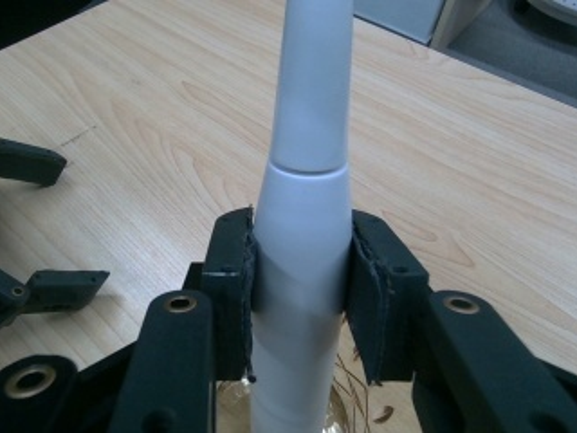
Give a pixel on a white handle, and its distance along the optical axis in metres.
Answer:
[305, 181], 0.081 metres

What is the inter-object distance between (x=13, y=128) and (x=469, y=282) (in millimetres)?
331

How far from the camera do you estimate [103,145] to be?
0.276m

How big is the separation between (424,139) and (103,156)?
0.233 metres

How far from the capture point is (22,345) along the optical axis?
193 mm

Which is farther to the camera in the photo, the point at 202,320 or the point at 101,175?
the point at 101,175

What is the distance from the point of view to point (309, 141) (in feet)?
0.258

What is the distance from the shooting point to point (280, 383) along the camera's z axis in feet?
0.339

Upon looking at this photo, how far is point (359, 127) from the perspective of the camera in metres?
0.299

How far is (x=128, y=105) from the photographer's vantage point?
0.300 m

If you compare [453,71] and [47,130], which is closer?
[47,130]

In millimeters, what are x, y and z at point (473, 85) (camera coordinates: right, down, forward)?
(153, -109, 335)

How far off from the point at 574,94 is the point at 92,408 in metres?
1.586

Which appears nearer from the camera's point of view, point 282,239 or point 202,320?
point 202,320

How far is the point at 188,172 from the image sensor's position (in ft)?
0.873

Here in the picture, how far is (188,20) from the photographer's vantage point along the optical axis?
37.0 cm

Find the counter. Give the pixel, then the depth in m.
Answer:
(466,163), 0.283 m

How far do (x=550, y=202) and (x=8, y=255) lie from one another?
344mm

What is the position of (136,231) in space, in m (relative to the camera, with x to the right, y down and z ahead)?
(-0.095, 0.010, 0.239)
